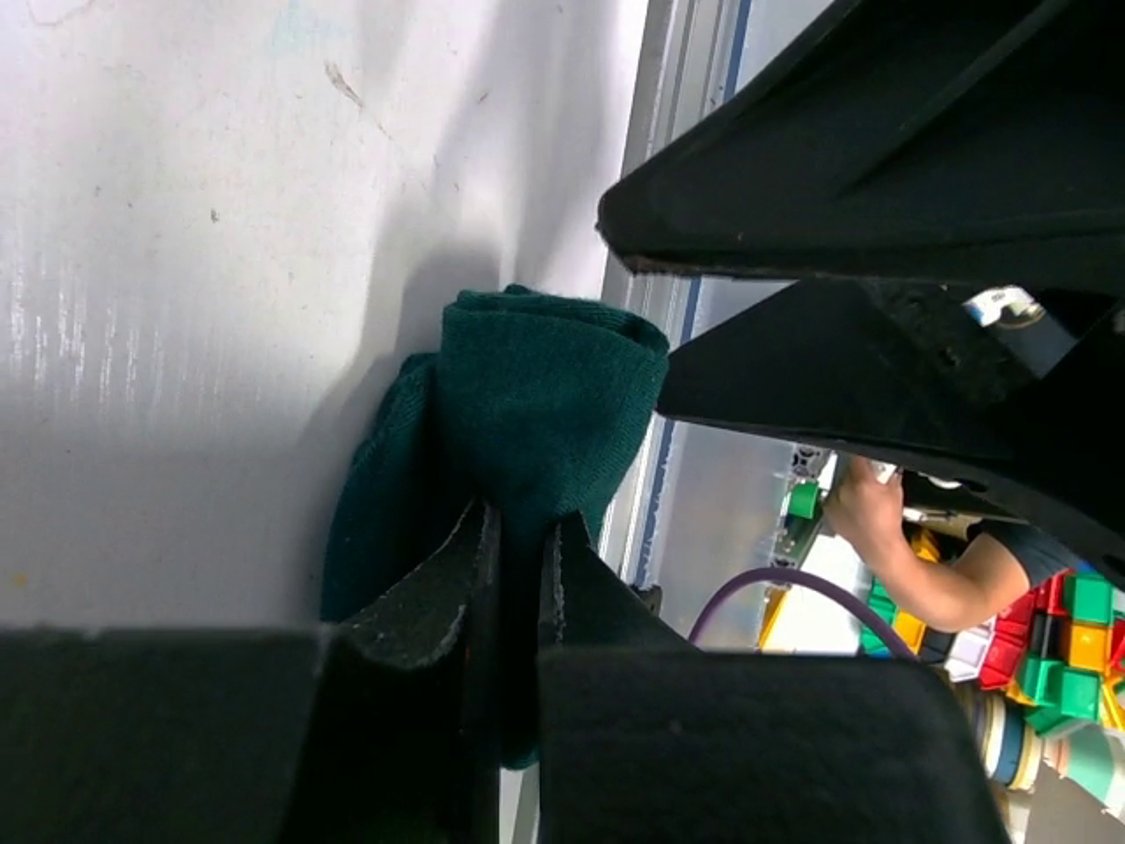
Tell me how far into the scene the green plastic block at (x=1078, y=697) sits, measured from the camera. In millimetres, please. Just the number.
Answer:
1770
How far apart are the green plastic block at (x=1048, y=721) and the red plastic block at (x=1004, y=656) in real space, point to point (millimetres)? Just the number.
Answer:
179
